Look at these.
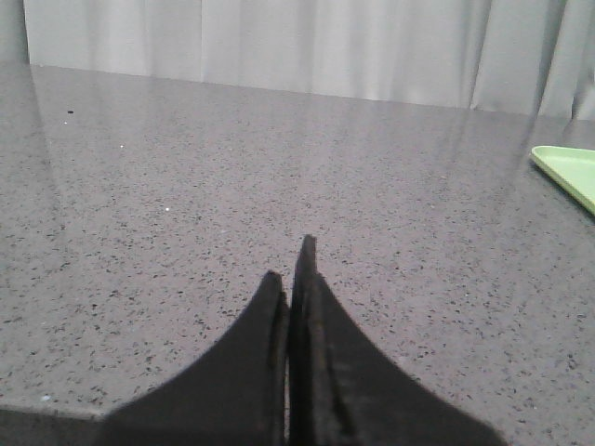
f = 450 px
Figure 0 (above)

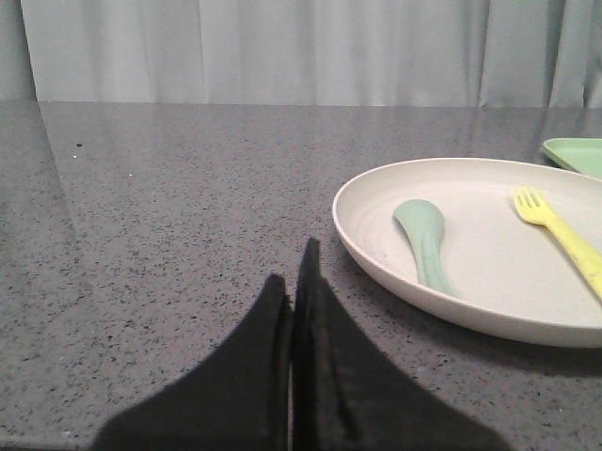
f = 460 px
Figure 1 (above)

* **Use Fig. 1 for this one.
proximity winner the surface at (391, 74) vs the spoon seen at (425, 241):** The spoon seen at (425, 241).
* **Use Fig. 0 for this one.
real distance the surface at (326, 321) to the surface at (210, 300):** 17 centimeters.
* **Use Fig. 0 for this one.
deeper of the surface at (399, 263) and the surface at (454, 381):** The surface at (399, 263).
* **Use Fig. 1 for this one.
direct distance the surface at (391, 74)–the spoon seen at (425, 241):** 50 centimeters.
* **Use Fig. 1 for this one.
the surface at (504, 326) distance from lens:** 21 centimeters.
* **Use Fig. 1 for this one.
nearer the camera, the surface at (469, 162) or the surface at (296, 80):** The surface at (469, 162).
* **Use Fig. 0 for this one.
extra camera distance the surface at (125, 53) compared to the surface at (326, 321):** 66 centimeters.
